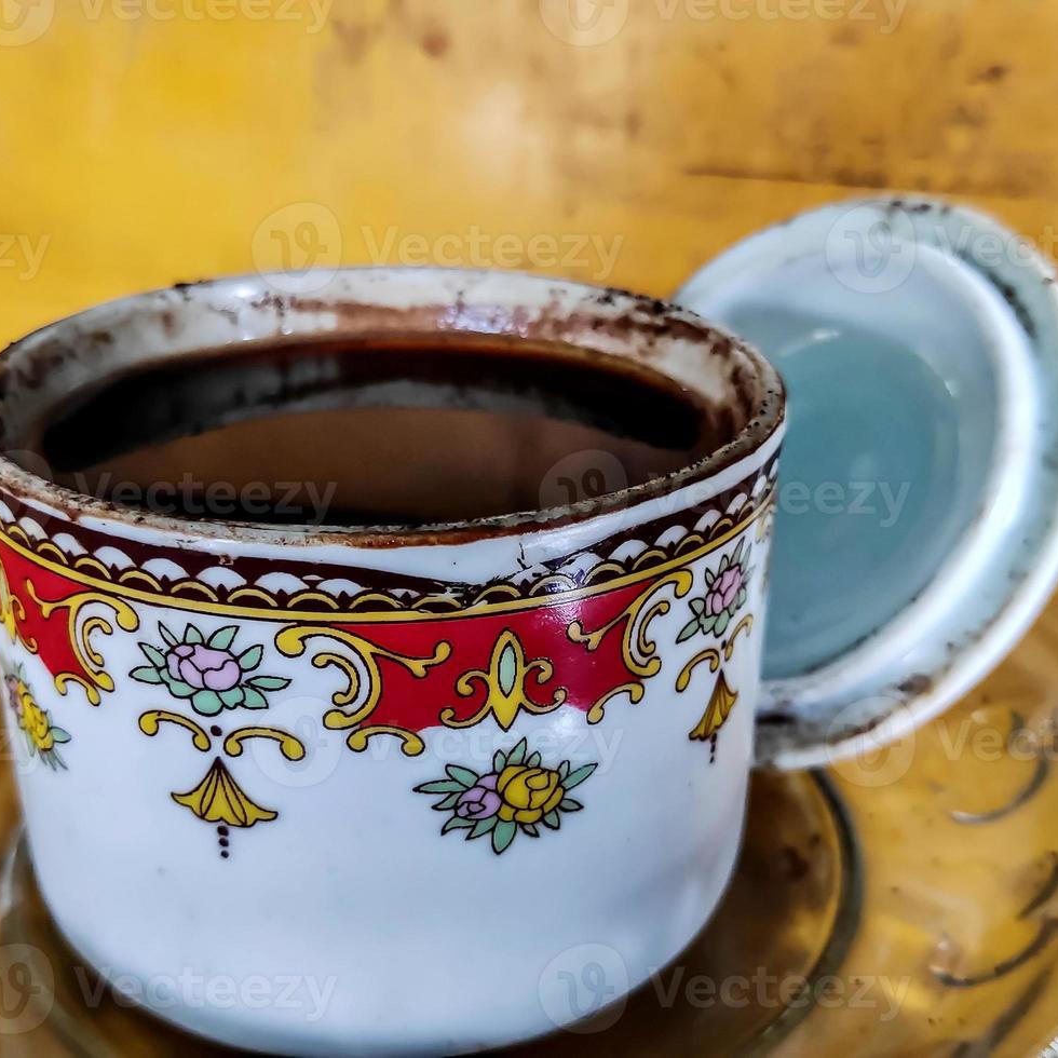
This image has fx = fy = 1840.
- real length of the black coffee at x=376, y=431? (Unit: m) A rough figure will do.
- 0.07 m
